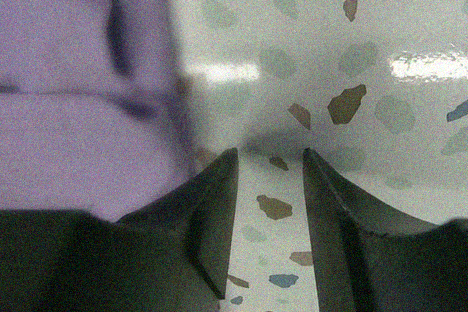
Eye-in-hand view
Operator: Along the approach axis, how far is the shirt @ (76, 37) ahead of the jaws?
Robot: Still 0.026 metres.
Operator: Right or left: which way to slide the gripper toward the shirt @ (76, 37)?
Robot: Left for the shirt @ (76, 37).
